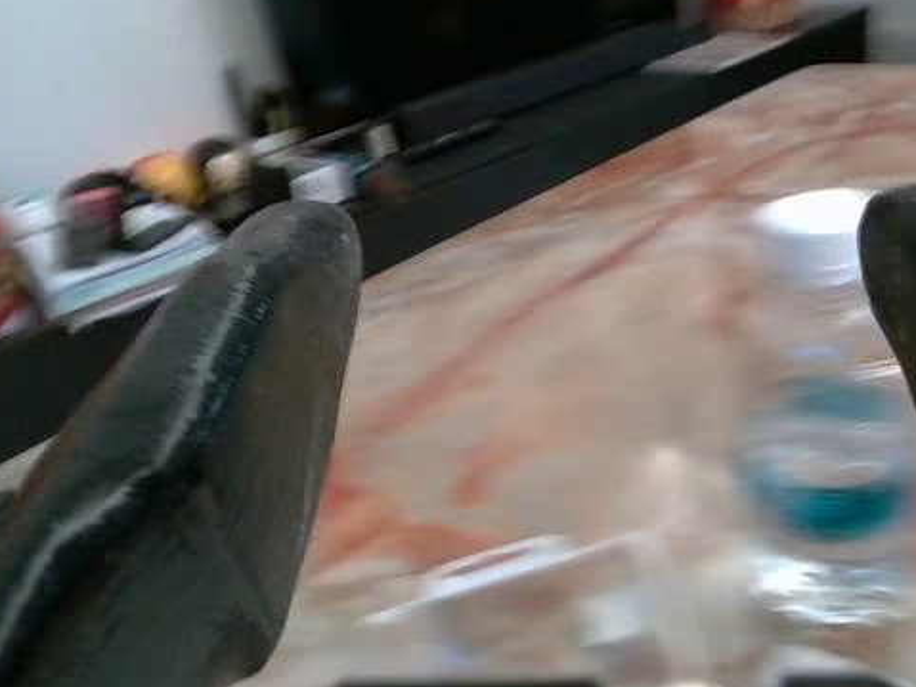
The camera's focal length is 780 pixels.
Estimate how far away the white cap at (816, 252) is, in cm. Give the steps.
Physical size ≈ 2.4 cm
Edges: (811, 192), (819, 288)
Apparent size = √((819 - 811)² + (288 - 192)²) = 96 px
Depth = focal length × physical size / apparent size = 780 × 2.4 / 96 = 19.5 cm
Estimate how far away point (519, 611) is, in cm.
25.9
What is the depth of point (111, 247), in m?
1.091
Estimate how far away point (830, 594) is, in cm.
23.6
